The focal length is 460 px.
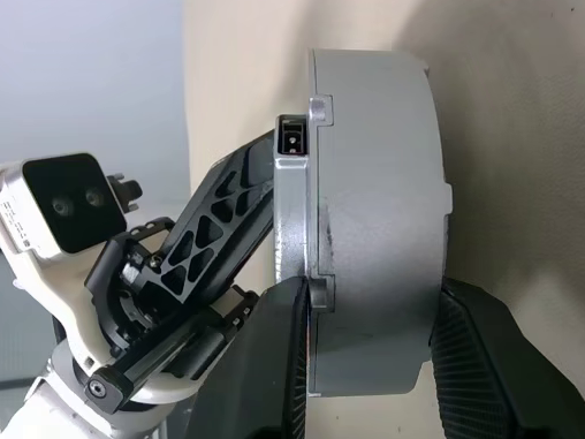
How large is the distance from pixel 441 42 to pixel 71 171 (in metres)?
0.141

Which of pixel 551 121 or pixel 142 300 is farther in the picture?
pixel 142 300

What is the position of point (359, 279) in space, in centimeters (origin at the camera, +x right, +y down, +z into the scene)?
(1.3, 1.1, 8.5)

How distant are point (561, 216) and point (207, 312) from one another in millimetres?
116

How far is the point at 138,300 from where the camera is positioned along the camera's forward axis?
0.166m

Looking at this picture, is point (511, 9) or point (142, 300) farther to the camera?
point (142, 300)

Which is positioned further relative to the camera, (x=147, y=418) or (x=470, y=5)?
(x=147, y=418)

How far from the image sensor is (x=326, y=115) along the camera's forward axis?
0.299ft

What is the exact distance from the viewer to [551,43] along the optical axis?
3.88 inches

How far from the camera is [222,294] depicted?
0.529ft

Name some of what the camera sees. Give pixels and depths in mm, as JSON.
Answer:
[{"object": "thick grey lid", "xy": [375, 219], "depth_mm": 85}]

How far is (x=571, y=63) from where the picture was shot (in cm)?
9.4

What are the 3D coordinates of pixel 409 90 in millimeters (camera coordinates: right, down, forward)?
(24, -27, 95)

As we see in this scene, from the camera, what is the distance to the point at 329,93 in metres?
0.094

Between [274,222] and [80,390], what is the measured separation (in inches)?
5.83

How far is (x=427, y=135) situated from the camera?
89 millimetres

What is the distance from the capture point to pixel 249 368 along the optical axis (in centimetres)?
6.6
